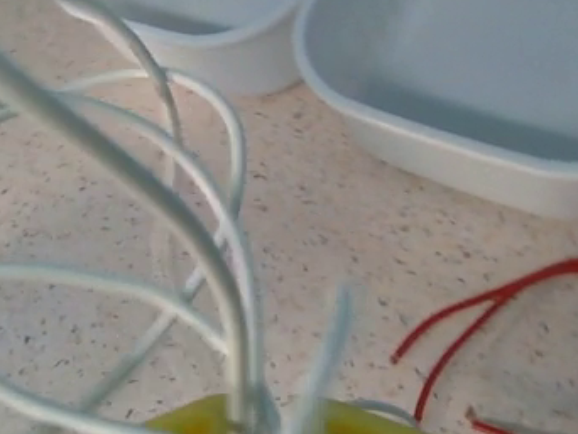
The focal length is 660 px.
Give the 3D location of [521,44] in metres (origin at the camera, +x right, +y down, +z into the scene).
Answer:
(0.111, -0.083, 0.319)

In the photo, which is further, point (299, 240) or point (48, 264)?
point (48, 264)

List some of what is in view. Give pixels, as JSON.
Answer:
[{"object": "red cables", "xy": [567, 267]}, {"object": "white cable", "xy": [51, 115]}]

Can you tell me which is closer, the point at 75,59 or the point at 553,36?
the point at 553,36

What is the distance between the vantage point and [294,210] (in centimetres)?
31.8

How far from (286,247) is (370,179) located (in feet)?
0.167

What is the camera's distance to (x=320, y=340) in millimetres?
286

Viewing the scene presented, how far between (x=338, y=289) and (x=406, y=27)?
144 millimetres

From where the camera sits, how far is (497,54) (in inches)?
12.60

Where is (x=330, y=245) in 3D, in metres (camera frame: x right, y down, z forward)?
(0.019, 0.013, 0.305)

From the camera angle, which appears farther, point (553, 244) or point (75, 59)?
point (75, 59)

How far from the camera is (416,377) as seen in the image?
0.269 metres

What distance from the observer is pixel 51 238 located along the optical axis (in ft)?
1.158

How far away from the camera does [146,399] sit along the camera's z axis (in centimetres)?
29.7

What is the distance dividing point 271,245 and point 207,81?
9.3 centimetres

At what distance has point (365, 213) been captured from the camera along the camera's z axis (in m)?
0.306

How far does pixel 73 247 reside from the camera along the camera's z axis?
0.346 meters

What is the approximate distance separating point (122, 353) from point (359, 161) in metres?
0.145
